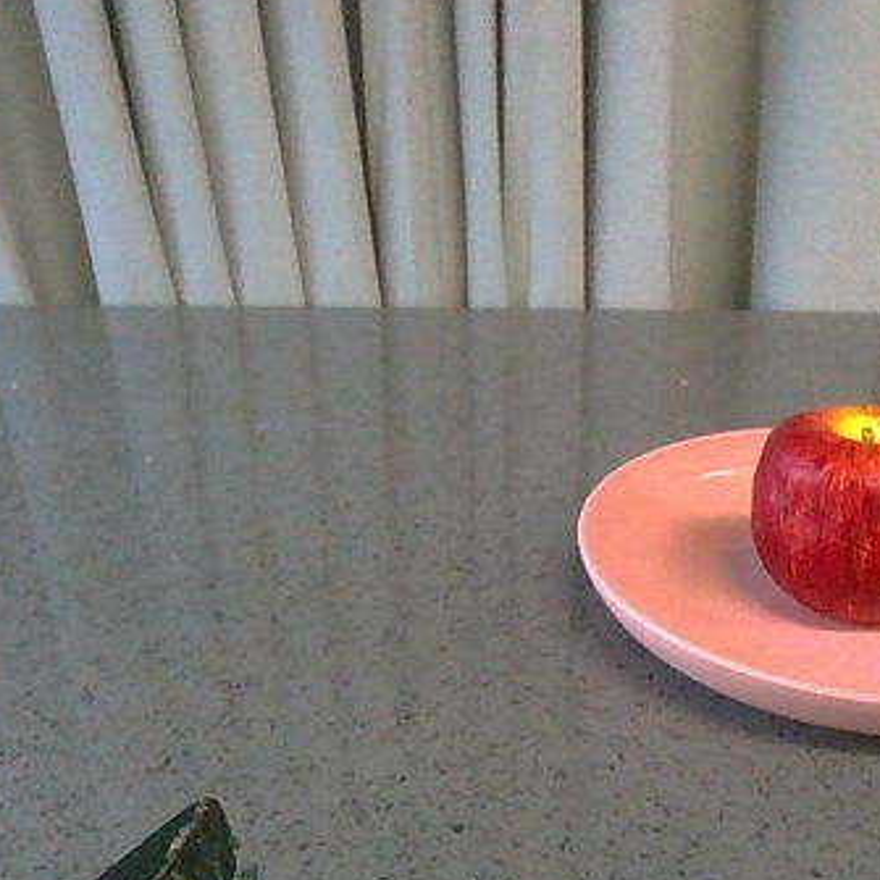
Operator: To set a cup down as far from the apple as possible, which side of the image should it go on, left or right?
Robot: left
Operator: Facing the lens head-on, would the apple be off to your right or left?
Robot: left
